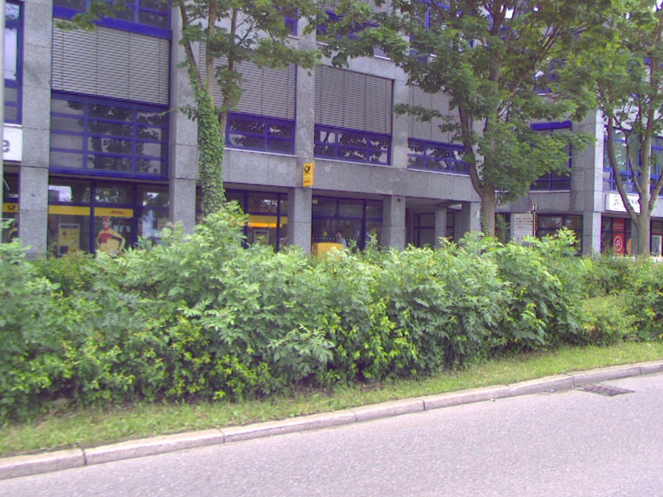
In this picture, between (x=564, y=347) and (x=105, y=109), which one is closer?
(x=564, y=347)

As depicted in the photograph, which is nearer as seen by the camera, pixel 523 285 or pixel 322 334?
pixel 322 334

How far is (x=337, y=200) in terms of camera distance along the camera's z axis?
21616 millimetres

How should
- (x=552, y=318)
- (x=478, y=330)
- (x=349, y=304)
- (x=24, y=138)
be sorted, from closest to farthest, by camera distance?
1. (x=349, y=304)
2. (x=478, y=330)
3. (x=552, y=318)
4. (x=24, y=138)

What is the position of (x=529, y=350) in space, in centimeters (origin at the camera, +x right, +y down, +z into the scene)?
(271, 134, 823)

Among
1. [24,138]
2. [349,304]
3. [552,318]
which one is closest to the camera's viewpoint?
[349,304]

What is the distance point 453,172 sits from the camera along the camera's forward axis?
21111 millimetres

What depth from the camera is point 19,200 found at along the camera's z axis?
513 inches

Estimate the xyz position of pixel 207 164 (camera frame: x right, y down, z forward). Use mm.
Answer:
(-2443, -1581, 11196)

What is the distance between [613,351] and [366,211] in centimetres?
1444

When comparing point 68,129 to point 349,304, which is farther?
point 68,129

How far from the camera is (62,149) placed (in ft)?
46.5

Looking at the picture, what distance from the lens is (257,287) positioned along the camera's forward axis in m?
6.04

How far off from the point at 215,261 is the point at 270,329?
985mm

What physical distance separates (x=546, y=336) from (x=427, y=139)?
12.8m

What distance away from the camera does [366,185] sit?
18802 millimetres

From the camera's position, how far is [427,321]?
22.1 ft

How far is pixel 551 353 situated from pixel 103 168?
38.1 ft

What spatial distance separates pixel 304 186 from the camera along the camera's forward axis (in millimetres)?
17556

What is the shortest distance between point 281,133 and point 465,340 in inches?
443

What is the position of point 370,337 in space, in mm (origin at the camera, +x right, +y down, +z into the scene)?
(407, 907, 6221)

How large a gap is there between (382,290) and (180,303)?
7.88ft

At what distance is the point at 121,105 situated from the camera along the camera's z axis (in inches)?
588
